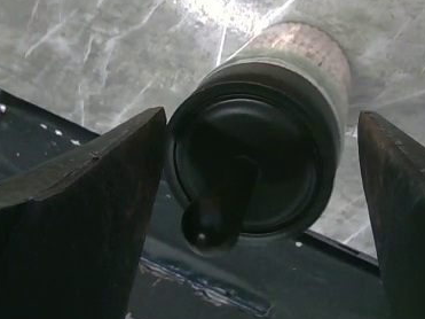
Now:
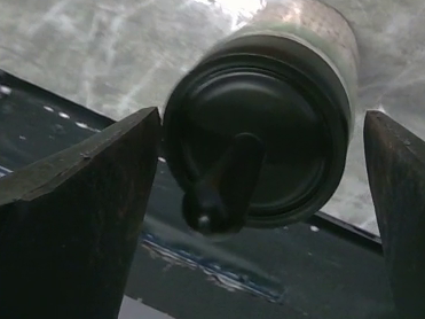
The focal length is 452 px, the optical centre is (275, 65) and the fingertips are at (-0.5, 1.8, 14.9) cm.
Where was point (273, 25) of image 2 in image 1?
[264, 53]
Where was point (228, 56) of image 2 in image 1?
[224, 84]
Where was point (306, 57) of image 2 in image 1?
[296, 84]
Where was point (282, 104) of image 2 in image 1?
[275, 128]
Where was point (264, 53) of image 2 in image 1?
[256, 81]
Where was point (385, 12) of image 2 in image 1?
[363, 36]
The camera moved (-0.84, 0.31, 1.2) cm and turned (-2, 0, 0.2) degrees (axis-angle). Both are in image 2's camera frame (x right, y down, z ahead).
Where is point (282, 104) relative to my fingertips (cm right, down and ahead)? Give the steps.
Match in image 1: (275, 128)
Lens distortion: small
Without the rotation = (275, 128) rotated by (2, 0, -0.2) degrees = (275, 112)
Shift in y = 112 - 104 = 8 px, too small to triangulate
Depth by eye ≈ 13.2 cm
Right of the camera = (x - centre x) × depth / focal length = (282 - 275) × 13.2 / 452 = 0.2 cm
Down from the camera = (y - centre y) × depth / focal length = (104 - 65) × 13.2 / 452 = 1.1 cm
From the fingertips = (right, down, depth) - fingertips = (0.2, 1.1, 13.2) - (-0.5, 1.8, 14.9) = (0.7, -0.7, -1.7) cm
Between the fingers? maybe
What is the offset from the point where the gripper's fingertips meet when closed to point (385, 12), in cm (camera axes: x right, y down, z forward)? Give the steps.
Match in image 1: (363, 36)
Lens distortion: small
Without the rotation = (363, 36) rotated by (2, 0, -0.2) degrees = (363, 20)
Shift in x = 363 - 385 = -22 px
Pixels from centre = 363 - 275 = 88 px
Depth = (focal length × move right - pixels from centre × move ahead) / shift = (452 × (-0.84) - 88 × 1.2) / (-22) = (-379.68 - 105.6) / (-22) = -485.28 / (-22) = 22.1 cm
Right of the camera = (x - centre x) × depth / focal length = (385 - 275) × 22.1 / 452 = 5.4 cm
Down from the camera = (y - centre y) × depth / focal length = (12 - 65) × 22.1 / 452 = -2.6 cm
From the fingertips = (right, down, depth) - fingertips = (5.4, -2.6, 22.1) - (-0.5, 1.8, 14.9) = (5.9, -4.4, 7.2) cm
Between the fingers? no
